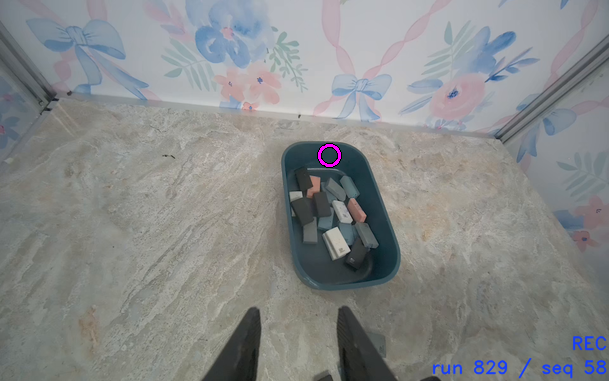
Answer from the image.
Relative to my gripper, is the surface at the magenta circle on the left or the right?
right

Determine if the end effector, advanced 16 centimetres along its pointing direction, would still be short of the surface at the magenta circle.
yes

